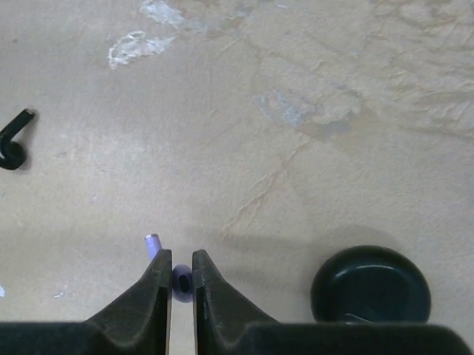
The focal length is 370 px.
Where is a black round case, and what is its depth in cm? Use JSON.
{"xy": [369, 286], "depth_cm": 15.7}
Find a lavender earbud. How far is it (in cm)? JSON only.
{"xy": [181, 281], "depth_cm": 14.6}
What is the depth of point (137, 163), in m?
0.19
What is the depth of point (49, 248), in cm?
20.4
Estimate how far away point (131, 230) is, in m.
0.19
